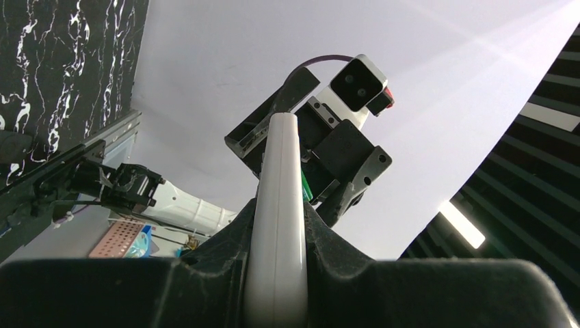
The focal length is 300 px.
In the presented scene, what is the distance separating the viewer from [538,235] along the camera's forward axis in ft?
6.012

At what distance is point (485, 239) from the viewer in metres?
2.052

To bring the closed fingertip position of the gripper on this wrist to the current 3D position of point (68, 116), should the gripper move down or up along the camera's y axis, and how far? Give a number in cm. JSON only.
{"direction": "up", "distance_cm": 9.8}

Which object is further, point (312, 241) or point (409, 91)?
point (409, 91)

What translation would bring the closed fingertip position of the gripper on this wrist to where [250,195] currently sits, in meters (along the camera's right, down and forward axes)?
(-0.100, 0.069, 0.743)

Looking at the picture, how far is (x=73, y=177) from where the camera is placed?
51.4cm

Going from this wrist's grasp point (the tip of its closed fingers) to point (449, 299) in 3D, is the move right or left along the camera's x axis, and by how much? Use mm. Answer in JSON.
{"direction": "right", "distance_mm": 20}

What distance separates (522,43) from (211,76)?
773mm

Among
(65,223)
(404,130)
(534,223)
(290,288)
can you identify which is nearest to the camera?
(290,288)

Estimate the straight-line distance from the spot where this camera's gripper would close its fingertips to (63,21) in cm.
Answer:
41.7

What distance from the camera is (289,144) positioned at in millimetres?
136

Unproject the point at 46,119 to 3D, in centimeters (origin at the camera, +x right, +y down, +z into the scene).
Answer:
(-33.5, -6.7, 41.1)

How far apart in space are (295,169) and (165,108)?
74.5cm

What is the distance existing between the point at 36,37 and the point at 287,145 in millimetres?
384

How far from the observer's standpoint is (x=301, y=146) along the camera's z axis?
279 mm

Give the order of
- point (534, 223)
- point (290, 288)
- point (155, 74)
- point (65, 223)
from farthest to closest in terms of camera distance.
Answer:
point (534, 223) → point (155, 74) → point (65, 223) → point (290, 288)

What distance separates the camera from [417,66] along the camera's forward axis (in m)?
0.736

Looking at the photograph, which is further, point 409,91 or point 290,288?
point 409,91

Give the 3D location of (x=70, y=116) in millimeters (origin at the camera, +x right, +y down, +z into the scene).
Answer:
(-343, -81, 466)

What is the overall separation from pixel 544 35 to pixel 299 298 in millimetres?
959

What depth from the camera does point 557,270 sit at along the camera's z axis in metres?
1.671

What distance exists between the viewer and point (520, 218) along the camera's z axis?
1.975m

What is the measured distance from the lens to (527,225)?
6.305 ft

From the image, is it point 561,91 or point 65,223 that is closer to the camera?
point 65,223

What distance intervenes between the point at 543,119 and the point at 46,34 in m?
2.522

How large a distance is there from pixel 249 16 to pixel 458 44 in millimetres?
511

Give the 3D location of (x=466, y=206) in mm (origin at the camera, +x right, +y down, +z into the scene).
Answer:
(1492, 326, 2400)
